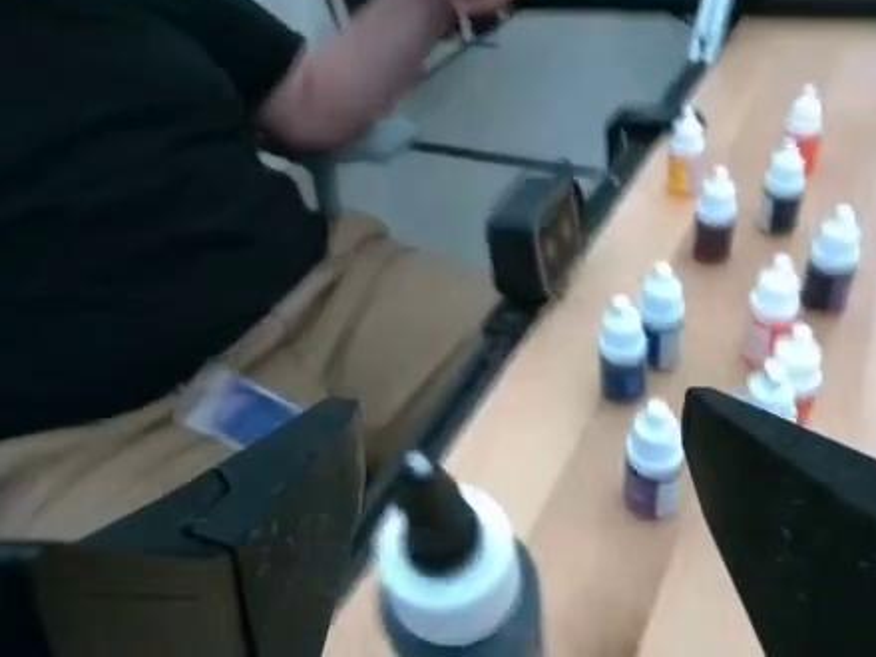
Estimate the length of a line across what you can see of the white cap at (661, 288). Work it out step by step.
Physical span ≈ 2.6 cm
Opposite edges: (661, 261), (661, 325)
Span in pixels = 325 − 261 = 64 px
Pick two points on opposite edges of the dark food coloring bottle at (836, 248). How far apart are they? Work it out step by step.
Physical span ≈ 4.7 cm
Opposite edges: (824, 310), (845, 205)
Span in pixels = √((845 − 824)² + (310 − 205)²) = 107 px
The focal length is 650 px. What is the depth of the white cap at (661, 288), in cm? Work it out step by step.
Distance from the camera = focal length × physical span ÷ span in pixels = 650 × 2.6 ÷ 64 = 26.4 cm
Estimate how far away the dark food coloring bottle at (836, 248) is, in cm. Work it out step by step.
Distance from the camera = focal length × physical span ÷ span in pixels = 650 × 4.7 ÷ 107 = 28.6 cm
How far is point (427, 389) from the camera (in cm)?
62.9
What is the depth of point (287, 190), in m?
0.755
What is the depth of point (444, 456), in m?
0.259
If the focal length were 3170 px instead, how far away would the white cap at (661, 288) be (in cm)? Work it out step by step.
Distance from the camera = focal length × physical span ÷ span in pixels = 3170 × 2.6 ÷ 64 = 128.8 cm
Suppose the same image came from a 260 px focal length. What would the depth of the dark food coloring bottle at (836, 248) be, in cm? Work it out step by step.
Distance from the camera = focal length × physical span ÷ span in pixels = 260 × 4.7 ÷ 107 = 11.4 cm
